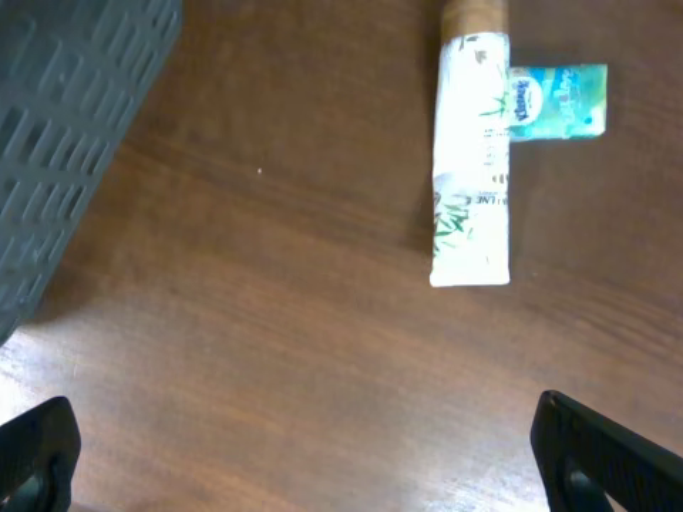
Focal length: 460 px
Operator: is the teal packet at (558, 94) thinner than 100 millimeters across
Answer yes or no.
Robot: yes
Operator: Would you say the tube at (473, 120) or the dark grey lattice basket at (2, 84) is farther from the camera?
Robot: the tube
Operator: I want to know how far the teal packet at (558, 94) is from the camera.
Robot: about 340 millimeters
